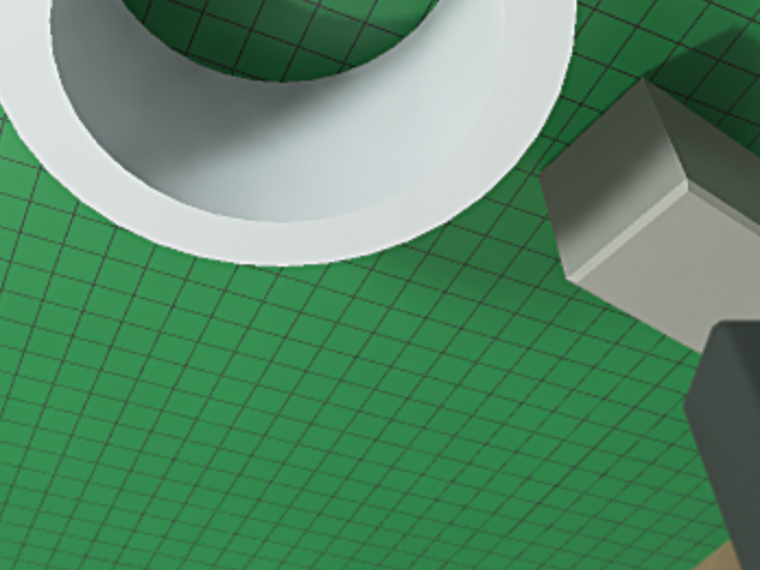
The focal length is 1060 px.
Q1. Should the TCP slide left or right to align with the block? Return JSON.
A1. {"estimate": "right"}

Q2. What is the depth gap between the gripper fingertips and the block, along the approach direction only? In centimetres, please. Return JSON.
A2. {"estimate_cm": 8.6}

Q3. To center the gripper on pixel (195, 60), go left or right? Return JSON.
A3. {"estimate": "left"}

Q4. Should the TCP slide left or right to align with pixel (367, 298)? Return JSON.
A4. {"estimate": "right"}

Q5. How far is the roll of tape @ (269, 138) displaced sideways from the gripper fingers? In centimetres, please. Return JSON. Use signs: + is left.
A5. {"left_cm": 0.5}

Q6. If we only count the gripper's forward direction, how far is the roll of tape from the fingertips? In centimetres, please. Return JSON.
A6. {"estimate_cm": 10.3}

